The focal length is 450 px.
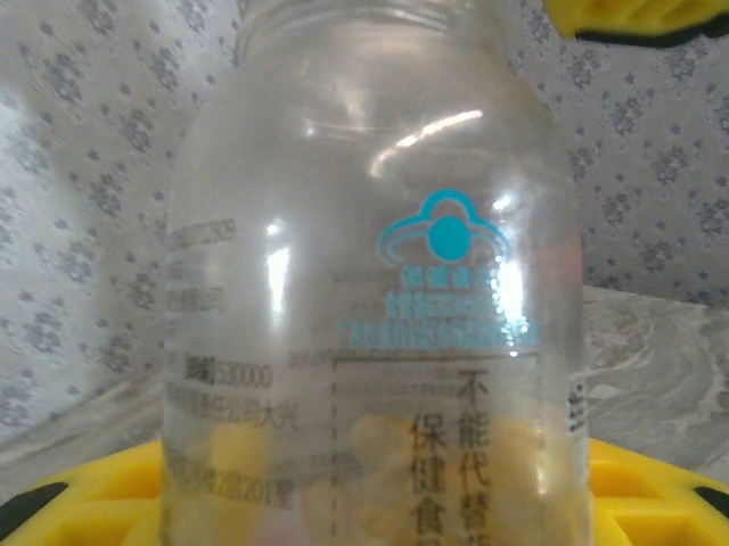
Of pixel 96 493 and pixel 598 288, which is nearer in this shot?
pixel 96 493

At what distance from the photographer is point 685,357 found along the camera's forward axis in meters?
0.476

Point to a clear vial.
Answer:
(376,296)

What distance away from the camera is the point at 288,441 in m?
0.050

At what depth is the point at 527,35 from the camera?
620 millimetres

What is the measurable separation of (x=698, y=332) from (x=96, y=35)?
0.767 metres

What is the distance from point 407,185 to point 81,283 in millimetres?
586

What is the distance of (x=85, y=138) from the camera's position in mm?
506

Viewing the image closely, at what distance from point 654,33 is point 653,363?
0.455 meters

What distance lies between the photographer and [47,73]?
1.539 feet

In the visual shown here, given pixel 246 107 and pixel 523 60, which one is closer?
pixel 246 107

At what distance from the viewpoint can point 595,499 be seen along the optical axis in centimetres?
6.0

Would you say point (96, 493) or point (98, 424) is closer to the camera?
point (96, 493)

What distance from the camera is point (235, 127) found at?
60 millimetres

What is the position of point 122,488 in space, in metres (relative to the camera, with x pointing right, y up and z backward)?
(-0.038, -0.033, -0.068)

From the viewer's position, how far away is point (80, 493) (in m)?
0.061

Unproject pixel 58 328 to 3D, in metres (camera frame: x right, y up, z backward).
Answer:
(-0.363, -0.064, -0.516)

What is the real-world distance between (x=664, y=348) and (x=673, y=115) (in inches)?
11.41
